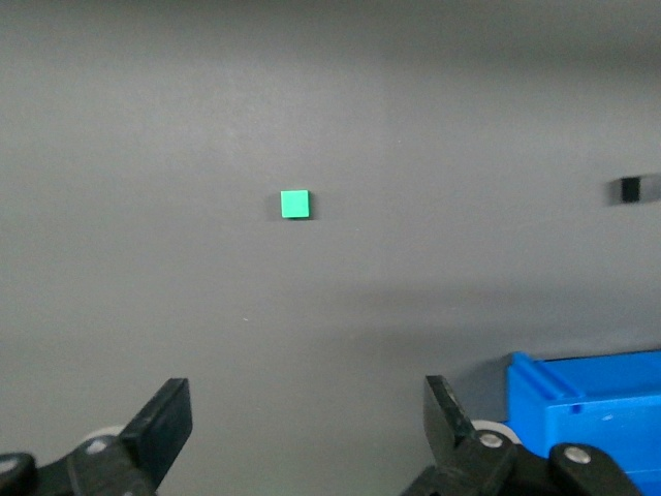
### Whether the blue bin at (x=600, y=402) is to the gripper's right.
Yes

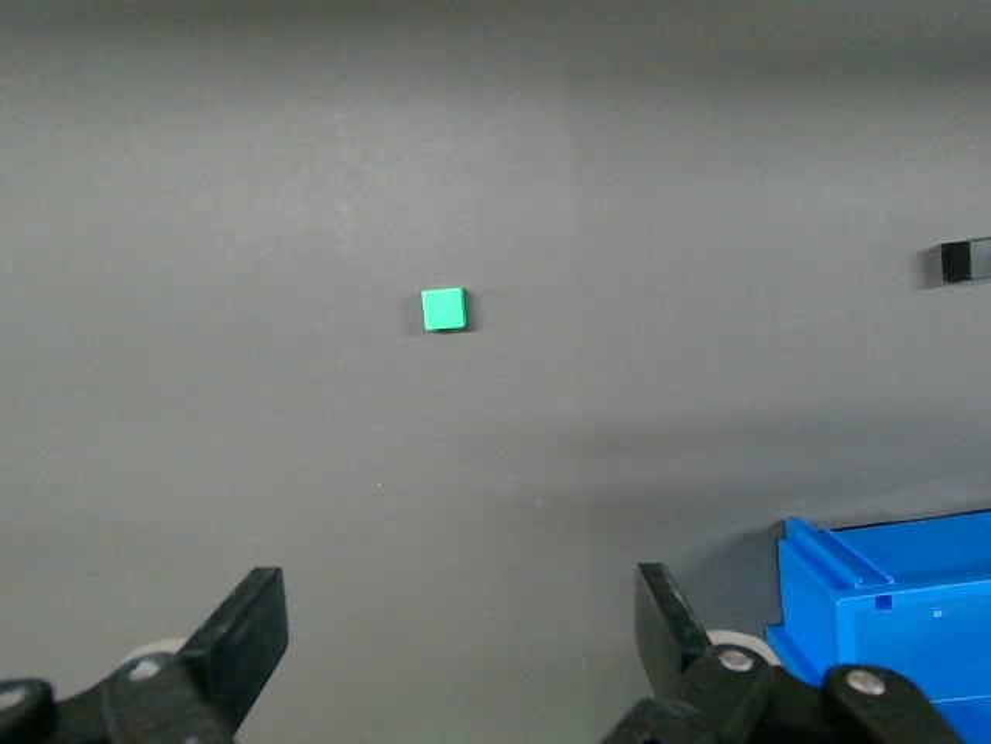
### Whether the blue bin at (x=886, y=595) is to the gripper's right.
Yes

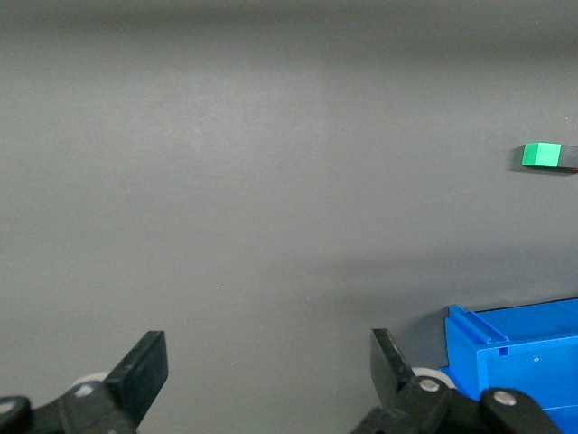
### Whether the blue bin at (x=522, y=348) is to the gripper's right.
Yes

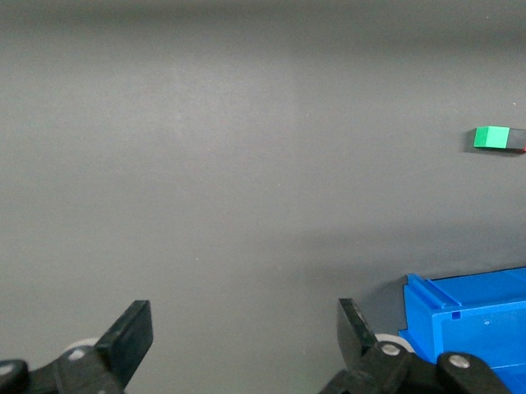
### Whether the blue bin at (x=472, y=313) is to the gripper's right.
Yes

